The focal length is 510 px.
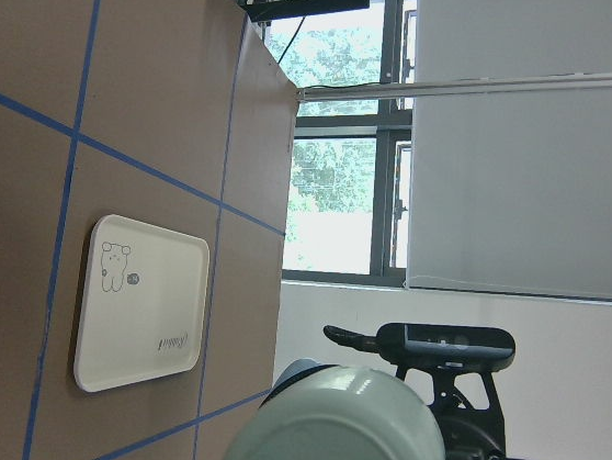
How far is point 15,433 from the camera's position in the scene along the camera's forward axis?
20.82 inches

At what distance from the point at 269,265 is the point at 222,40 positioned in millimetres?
534

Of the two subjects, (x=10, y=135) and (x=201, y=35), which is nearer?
(x=10, y=135)

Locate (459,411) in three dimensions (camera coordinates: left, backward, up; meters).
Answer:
(-0.100, -0.335, -0.118)

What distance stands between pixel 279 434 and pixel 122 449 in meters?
0.558

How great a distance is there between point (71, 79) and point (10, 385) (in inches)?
13.56

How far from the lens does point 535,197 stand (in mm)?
2237

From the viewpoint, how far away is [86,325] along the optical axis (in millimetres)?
624

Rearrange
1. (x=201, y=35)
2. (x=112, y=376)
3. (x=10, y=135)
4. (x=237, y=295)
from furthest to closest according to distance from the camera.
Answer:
(x=237, y=295), (x=201, y=35), (x=112, y=376), (x=10, y=135)

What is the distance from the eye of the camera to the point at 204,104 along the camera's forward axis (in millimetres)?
890

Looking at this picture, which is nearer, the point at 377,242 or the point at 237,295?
the point at 237,295

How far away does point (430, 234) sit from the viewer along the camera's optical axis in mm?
2367

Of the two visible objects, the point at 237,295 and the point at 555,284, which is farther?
the point at 555,284

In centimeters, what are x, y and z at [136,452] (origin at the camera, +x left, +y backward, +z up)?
(24.8, -74.1, -32.6)

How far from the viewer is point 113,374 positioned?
67.9 cm

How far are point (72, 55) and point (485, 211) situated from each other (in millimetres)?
2026

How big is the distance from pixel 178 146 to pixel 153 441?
46.2 cm

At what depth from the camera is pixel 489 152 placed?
2.323 metres

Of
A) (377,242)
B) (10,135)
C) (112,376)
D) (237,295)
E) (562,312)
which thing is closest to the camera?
(10,135)

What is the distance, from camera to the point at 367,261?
103.95 inches

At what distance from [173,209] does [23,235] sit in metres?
0.298

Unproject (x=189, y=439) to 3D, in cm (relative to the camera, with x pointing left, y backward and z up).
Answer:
(20.5, -89.1, -36.8)

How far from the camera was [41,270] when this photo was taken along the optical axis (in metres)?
0.553
